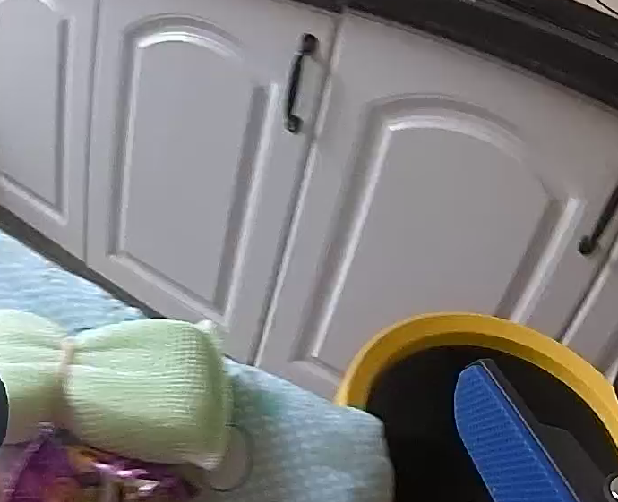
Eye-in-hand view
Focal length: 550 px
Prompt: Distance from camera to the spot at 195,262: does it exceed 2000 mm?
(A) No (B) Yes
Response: (A)

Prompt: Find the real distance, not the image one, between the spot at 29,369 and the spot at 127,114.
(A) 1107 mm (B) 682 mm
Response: (B)

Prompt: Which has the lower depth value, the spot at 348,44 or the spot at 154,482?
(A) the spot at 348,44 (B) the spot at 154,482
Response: (B)

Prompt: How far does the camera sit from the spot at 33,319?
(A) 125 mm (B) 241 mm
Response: (B)

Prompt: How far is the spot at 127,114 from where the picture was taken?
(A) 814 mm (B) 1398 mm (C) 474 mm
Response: (A)

